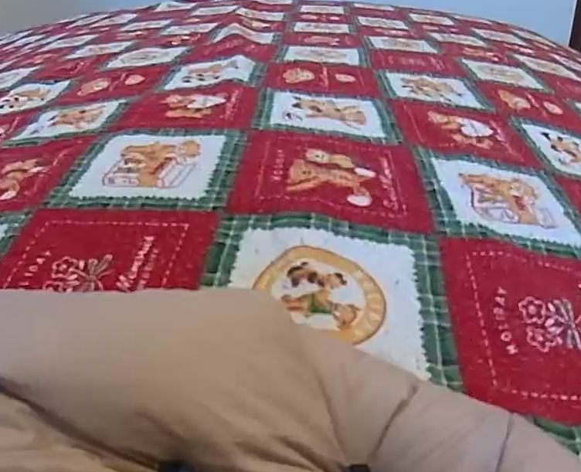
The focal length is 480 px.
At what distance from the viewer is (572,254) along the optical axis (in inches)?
7.84

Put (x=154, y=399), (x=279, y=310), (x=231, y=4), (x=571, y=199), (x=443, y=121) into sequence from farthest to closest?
1. (x=231, y=4)
2. (x=443, y=121)
3. (x=571, y=199)
4. (x=279, y=310)
5. (x=154, y=399)

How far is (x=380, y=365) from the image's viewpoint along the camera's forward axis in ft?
0.407

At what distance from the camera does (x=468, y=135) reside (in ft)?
1.002

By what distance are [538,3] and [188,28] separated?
1601 mm

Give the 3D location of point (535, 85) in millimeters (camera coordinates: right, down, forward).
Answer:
(255, -174, 439)

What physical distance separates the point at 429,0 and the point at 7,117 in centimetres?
168.1

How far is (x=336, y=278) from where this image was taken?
0.176m

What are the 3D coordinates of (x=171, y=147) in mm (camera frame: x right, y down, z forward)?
(-67, -54, 267)

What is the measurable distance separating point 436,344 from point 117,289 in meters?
0.118

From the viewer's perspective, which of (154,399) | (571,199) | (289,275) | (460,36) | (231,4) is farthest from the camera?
(231,4)

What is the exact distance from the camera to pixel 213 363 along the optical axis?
0.109 meters

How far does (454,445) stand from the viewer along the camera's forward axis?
102 millimetres

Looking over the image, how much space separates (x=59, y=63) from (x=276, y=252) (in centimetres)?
49.0

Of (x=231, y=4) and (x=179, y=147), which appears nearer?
(x=179, y=147)

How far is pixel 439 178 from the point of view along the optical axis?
0.247 metres

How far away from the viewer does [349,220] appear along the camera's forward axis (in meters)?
0.208

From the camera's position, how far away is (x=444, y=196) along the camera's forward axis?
0.230 meters

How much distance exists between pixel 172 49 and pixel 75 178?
32.5 cm

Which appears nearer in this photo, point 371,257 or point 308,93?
point 371,257

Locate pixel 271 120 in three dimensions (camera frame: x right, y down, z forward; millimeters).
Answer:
(-11, -76, 302)

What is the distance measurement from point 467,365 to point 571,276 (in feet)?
0.275

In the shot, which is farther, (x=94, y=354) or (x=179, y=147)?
(x=179, y=147)
